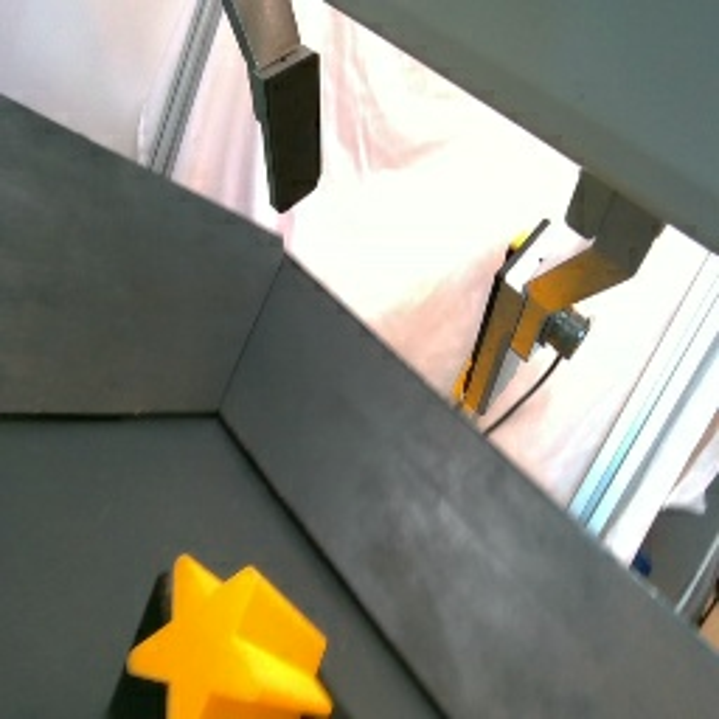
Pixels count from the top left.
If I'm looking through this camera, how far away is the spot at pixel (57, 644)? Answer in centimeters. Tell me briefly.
25.5cm.
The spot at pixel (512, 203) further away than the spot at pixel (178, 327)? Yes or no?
Yes.
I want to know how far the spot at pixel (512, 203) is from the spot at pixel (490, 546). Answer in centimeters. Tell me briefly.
~36.2cm
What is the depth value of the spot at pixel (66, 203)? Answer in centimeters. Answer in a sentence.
It's about 40.4cm away.
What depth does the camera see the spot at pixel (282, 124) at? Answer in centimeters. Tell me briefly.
Around 13.6cm.
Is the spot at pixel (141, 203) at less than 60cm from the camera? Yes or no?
Yes.
